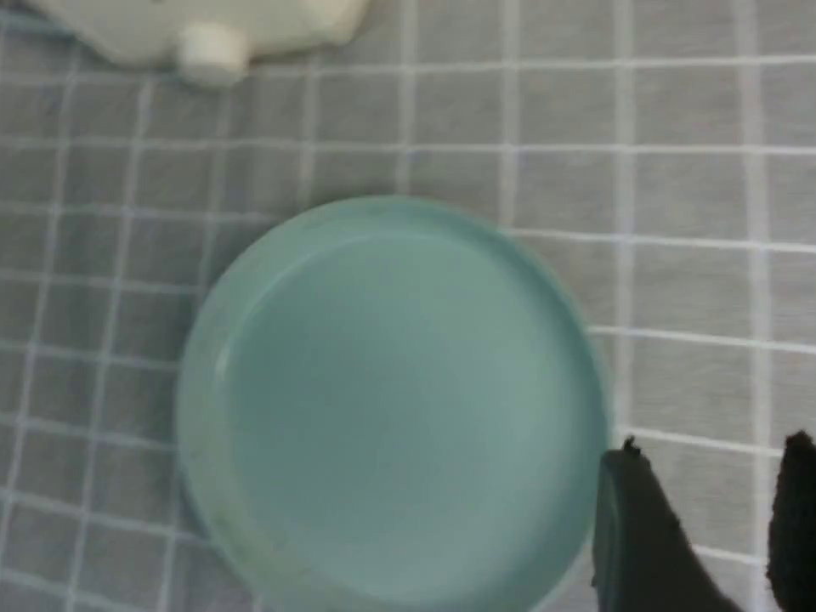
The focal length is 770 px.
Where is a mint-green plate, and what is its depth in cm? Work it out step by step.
Location: (394, 413)
Endpoints: (177, 404), (605, 404)
Size in the image = 605 − 177 = 428 px
Real size ≈ 19.2 cm
Depth = focal length × real size / size in the image = 770 × 19.2 / 428 = 34.5 cm
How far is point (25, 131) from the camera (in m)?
0.428
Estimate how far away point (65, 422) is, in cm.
38.4
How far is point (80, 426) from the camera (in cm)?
38.0
